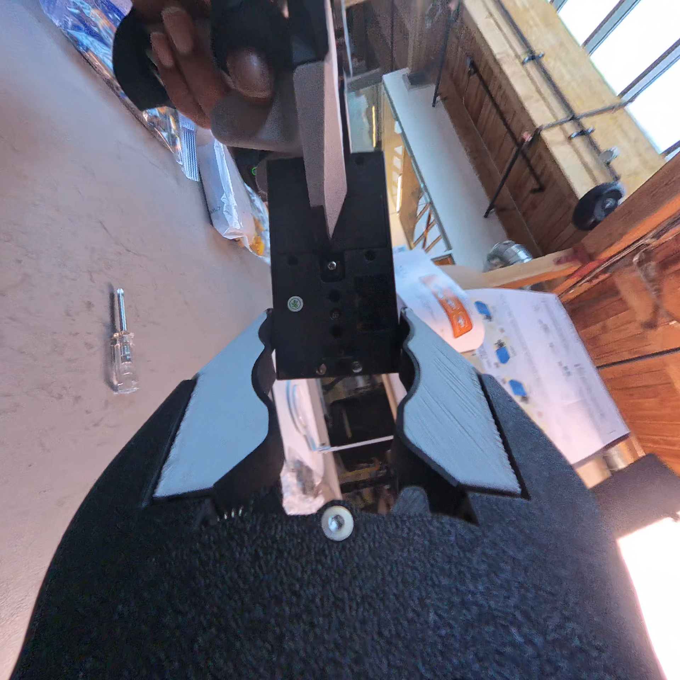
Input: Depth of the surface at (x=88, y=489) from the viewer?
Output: 12.3 cm, roughly.
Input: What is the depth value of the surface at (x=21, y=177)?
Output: Estimated at 13.1 cm.
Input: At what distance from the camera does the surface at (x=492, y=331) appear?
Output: Somewhere near 44.8 cm.
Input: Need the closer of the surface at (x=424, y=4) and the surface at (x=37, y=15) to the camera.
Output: The surface at (x=37, y=15) is the nearer one.
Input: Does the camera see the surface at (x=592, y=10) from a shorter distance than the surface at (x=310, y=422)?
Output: no
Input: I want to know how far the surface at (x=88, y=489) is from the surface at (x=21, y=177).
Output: About 14.4 cm apart.
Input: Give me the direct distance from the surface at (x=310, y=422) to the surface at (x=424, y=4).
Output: About 636.9 cm, straight-line.
